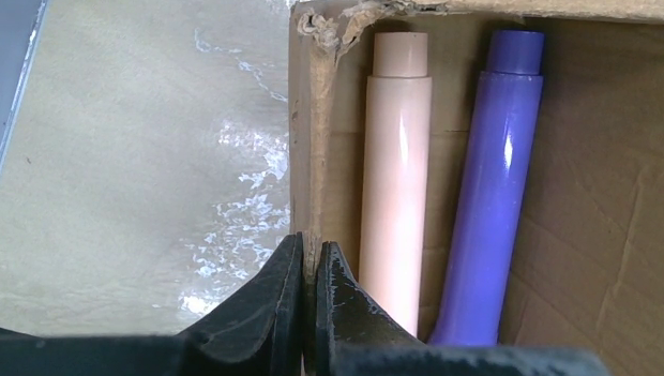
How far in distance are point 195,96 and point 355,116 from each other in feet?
0.473

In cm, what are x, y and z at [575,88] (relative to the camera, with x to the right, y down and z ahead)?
(11.5, -4.7, 21.4)

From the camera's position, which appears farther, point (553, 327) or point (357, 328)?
point (553, 327)

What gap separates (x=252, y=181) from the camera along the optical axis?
327mm

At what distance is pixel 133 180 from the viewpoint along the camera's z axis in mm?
324

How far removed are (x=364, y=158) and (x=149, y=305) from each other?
7.90 inches

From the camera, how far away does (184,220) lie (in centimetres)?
32.7

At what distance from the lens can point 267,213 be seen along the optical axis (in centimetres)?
32.9

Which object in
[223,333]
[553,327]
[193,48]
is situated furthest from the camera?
[193,48]

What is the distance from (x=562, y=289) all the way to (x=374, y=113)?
0.433ft

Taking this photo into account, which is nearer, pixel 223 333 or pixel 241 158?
pixel 223 333

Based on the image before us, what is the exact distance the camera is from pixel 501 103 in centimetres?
22.7

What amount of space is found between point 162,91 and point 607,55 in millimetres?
270

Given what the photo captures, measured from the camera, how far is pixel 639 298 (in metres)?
0.192

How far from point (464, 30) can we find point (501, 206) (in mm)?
93

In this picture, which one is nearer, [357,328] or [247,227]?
[357,328]

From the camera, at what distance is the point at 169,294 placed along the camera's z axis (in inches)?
12.97

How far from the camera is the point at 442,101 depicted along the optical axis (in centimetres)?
24.3

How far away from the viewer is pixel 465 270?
26.0cm

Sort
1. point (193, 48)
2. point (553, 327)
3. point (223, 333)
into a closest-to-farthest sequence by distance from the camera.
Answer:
point (223, 333) < point (553, 327) < point (193, 48)

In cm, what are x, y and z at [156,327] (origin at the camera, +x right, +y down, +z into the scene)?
(-12.3, 9.8, 33.0)

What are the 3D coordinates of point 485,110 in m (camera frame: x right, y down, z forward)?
(0.078, -0.039, 0.233)
